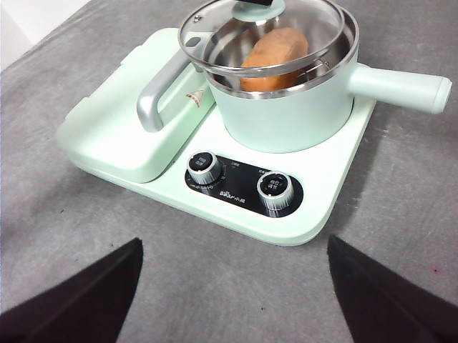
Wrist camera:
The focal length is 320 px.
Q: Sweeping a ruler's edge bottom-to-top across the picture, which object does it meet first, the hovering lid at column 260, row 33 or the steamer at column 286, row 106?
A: the steamer
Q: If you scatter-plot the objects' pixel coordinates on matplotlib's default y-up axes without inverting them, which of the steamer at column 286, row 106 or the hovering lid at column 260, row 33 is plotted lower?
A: the hovering lid
